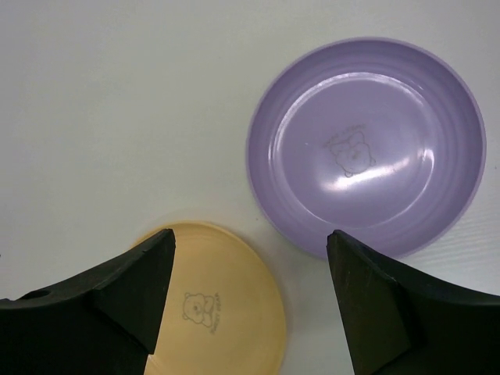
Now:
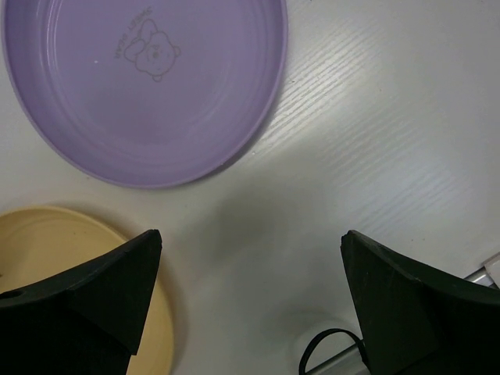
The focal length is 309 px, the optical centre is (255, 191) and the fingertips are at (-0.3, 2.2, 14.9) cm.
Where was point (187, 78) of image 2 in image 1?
[372, 184]
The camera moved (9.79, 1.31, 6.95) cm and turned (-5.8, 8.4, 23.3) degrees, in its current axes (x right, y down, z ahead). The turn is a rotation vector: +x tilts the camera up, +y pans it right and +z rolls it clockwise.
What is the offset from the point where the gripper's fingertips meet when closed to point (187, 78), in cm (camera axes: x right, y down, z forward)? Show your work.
In image 1: (372, 184)
Lens distortion: small
With the camera's turn undone = (372, 184) rotated by (5.8, -8.4, -23.3) degrees = (307, 119)
Parallax in x = 307 - 187 = 120 px
Pixels from centre = 307 - 255 = 52 px
Depth = (focal length * move right - pixels from centre * move ahead) / parallax = (309 * 9.79 - 52 * 6.95) / 120 = (3025.11 - 361.4) / 120 = 2663.71 / 120 = 22.2 cm
Right of the camera = (x - centre x) * depth / focal length = (187 - 255) * 22.2 / 309 = -4.9 cm
Down from the camera = (y - centre y) * depth / focal length = (78 - 191) * 22.2 / 309 = -8.1 cm
From the fingertips = (right, down, depth) - fingertips = (-4.9, -8.1, 22.2) - (-0.3, 2.2, 14.9) = (-4.6, -10.3, 7.3) cm
Between the fingers? no
